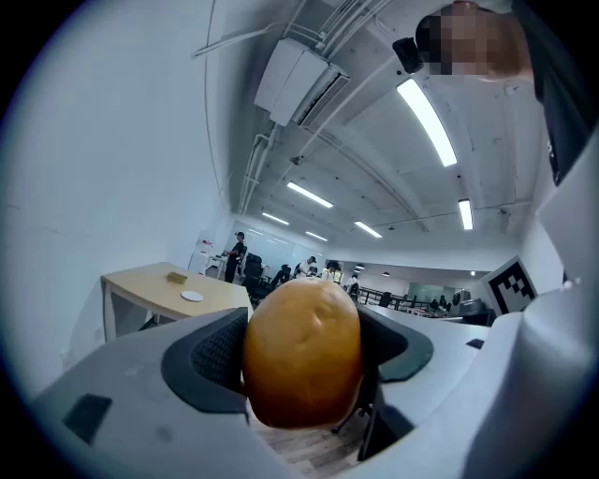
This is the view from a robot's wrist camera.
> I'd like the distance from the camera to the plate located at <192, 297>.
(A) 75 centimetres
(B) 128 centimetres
(A) 75 centimetres
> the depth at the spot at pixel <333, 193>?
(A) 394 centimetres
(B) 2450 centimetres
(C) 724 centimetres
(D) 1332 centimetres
(A) 394 centimetres
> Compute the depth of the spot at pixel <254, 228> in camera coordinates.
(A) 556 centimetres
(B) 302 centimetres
(A) 556 centimetres
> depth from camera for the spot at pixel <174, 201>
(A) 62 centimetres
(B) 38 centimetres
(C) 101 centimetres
(C) 101 centimetres
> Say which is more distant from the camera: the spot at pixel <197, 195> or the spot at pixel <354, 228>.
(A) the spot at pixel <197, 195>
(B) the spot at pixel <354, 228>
(B) the spot at pixel <354, 228>
